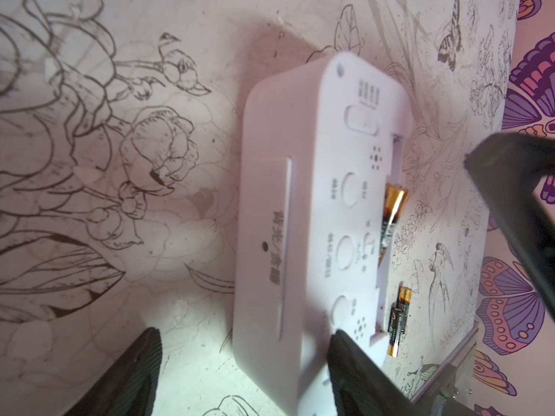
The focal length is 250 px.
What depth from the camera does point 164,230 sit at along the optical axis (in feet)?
0.310

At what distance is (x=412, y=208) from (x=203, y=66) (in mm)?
251

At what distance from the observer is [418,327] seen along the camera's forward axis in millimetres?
333

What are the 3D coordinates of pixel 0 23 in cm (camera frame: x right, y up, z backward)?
(-7.5, 4.7, -5.7)

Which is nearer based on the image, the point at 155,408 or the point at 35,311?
the point at 35,311

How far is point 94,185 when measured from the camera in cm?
7.6

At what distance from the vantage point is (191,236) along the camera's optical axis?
0.104 metres

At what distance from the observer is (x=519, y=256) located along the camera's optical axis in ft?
0.302

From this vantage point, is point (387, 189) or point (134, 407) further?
point (387, 189)

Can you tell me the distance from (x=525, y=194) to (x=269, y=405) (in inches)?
6.17

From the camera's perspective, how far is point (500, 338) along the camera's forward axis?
1.940ft

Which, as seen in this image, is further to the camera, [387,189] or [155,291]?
[387,189]

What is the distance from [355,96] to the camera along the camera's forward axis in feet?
0.305

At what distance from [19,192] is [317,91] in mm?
95

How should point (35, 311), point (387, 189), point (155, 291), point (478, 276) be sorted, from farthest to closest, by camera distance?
1. point (478, 276)
2. point (387, 189)
3. point (155, 291)
4. point (35, 311)

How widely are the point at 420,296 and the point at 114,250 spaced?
13.61 inches

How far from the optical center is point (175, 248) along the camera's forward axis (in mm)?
99

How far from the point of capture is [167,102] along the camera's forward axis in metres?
0.090

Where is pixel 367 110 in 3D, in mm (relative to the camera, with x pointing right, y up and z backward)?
(33, 35, -99)

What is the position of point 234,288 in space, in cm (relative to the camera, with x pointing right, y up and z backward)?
(-2.3, -3.8, -12.3)

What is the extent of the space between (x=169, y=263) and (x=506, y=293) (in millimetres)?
724

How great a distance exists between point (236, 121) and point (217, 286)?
74 mm

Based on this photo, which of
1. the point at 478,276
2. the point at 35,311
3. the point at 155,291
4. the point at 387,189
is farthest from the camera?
the point at 478,276
